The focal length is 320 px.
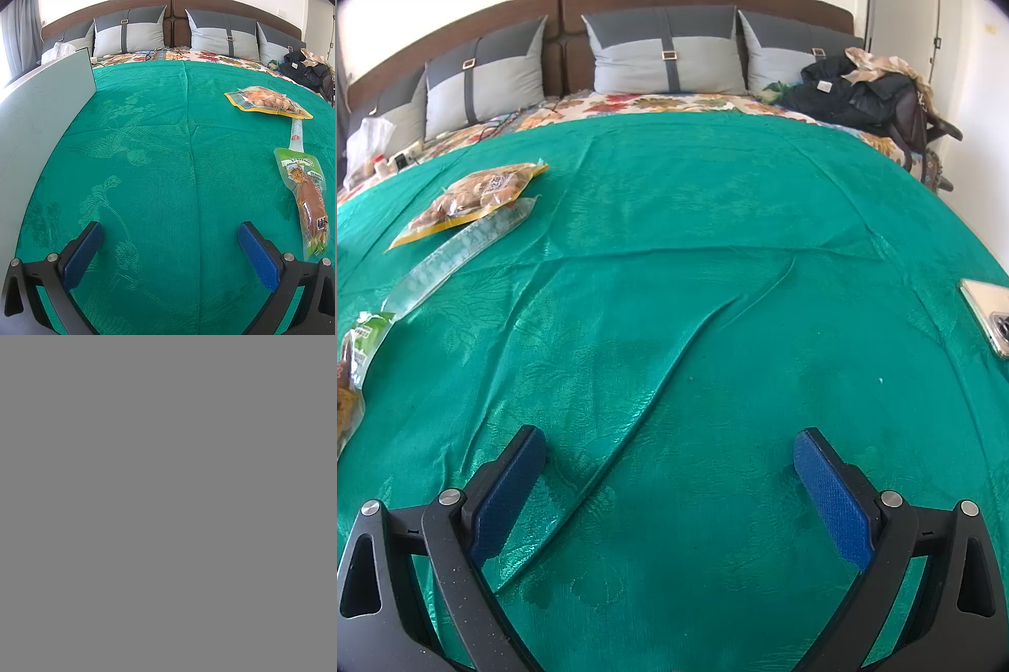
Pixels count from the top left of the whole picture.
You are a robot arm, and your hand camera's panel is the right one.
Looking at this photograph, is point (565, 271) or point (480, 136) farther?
point (480, 136)

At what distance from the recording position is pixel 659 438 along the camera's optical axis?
0.371 feet

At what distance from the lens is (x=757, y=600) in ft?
0.247

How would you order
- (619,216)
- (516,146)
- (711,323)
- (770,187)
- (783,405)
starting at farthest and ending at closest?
1. (516,146)
2. (770,187)
3. (619,216)
4. (711,323)
5. (783,405)

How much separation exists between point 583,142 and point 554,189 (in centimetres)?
13.2

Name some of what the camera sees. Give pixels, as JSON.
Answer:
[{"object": "long clear narrow packet", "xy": [457, 259]}]

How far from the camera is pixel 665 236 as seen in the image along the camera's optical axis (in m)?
0.187

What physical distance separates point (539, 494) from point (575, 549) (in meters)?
0.024

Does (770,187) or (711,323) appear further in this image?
(770,187)

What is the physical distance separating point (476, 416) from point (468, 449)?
1.6 cm

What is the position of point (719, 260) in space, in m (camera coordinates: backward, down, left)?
(-0.173, -0.042, -0.026)

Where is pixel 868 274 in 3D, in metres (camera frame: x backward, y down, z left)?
(-0.171, -0.039, -0.124)

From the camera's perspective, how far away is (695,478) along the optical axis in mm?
104

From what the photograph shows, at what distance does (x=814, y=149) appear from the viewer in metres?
0.321

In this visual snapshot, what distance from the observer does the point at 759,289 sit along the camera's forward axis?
0.160 metres

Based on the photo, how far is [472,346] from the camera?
0.450 feet

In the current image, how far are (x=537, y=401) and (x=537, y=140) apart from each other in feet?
1.281

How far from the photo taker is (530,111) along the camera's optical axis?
798 millimetres
